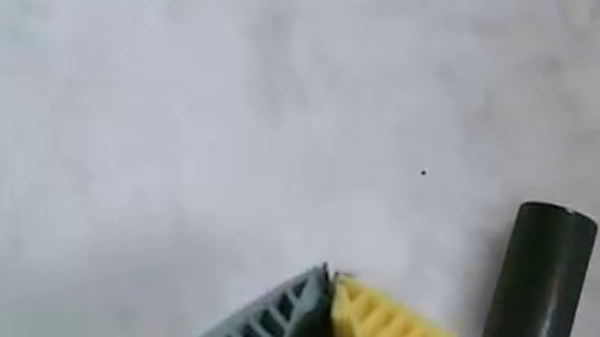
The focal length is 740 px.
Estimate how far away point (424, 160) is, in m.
0.174
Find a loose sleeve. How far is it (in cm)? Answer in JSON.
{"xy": [541, 286], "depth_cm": 15.4}
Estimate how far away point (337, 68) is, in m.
0.179
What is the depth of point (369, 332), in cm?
10.4
